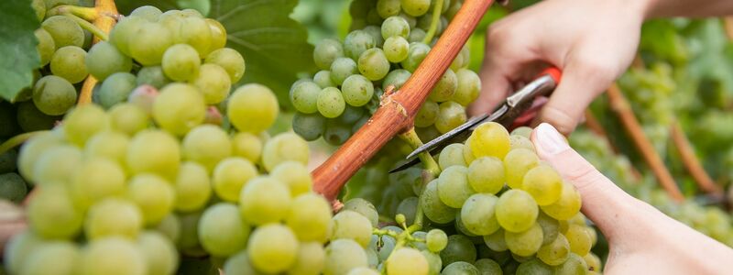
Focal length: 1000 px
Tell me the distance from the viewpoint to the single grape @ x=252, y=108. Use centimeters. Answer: 32.1
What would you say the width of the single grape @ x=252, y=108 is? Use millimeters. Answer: 16
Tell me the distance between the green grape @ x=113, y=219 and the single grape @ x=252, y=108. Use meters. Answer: 0.059
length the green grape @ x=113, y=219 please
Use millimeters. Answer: 17
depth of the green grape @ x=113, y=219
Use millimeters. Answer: 288
